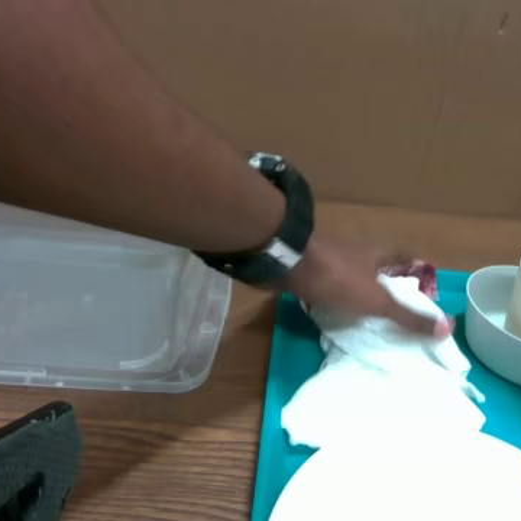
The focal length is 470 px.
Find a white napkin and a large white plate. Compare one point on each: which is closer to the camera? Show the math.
White napkin: at (387, 385), depth: about 31.3 cm
Large white plate: at (436, 478), depth: about 26.6 cm
Compare the depths: 26.6 < 31.3
Answer: large white plate
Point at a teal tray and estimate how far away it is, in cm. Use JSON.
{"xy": [513, 405], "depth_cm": 32.8}
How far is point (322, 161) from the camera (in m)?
0.588
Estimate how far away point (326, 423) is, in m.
0.290
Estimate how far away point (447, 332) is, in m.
0.341
